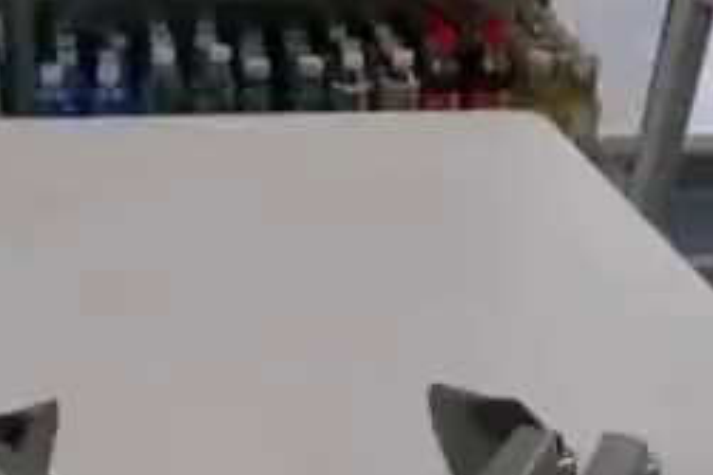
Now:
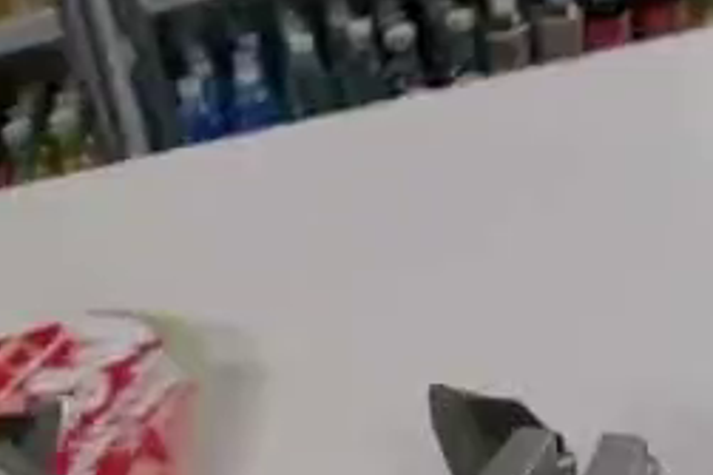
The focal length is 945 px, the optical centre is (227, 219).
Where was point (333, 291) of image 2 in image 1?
[103, 259]
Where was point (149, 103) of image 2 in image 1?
[8, 81]
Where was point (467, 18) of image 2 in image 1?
[318, 65]
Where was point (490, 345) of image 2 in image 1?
[212, 320]
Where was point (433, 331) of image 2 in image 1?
[172, 302]
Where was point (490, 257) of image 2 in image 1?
[236, 255]
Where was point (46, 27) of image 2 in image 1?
out of view
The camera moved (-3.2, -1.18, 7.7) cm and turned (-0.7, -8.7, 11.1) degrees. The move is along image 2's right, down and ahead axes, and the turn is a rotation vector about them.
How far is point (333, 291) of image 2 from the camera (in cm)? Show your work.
Match in image 1: (103, 259)
Lens distortion: small
With the camera's turn undone = (103, 259) rotated by (0.7, 8.7, -11.1) degrees = (255, 256)
Disparity in x = 255 − 333 = -78 px
Pixels from centre = 255 − 227 = 28 px
Depth = (focal length × move right − pixels from centre × move ahead) / disparity = (945 × (-3.2) − 28 × 7.7) / (-78) = (-3024 − 215.6) / (-78) = -3239.6 / (-78) = 41.5 cm
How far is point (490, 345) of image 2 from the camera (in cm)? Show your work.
Match in image 1: (212, 320)
Lens distortion: small
With the camera's turn undone = (212, 320) rotated by (0.7, 8.7, -11.1) degrees = (374, 296)
Disparity in x = 374 − 490 = -116 px
Pixels from centre = 374 − 227 = 147 px
Depth = (focal length × move right − pixels from centre × move ahead) / disparity = (945 × (-3.2) − 147 × 7.7) / (-116) = (-3024 − 1131.9) / (-116) = -4155.9 / (-116) = 35.8 cm
